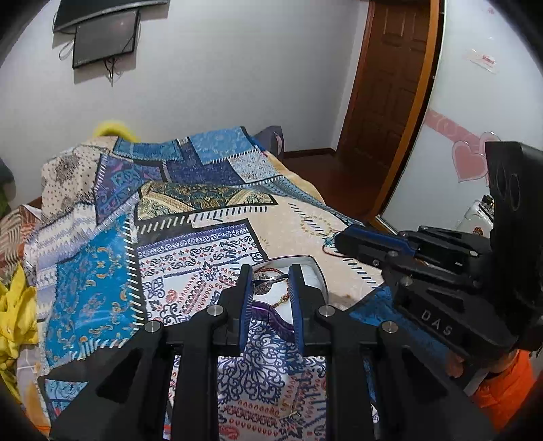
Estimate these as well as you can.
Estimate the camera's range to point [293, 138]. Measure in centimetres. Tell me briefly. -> The camera is 182 cm from point [293, 138].
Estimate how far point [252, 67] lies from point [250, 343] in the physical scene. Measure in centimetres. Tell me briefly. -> I get 154 cm.
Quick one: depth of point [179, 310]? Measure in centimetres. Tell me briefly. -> Roughly 20 cm.
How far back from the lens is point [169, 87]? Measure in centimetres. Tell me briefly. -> Looks like 98 cm.
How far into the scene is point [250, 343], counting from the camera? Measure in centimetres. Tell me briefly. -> Looks like 18 cm.
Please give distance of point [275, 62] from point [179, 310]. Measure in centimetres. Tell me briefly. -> Around 162 cm.
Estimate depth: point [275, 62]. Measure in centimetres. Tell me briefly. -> 122 cm, roughly.
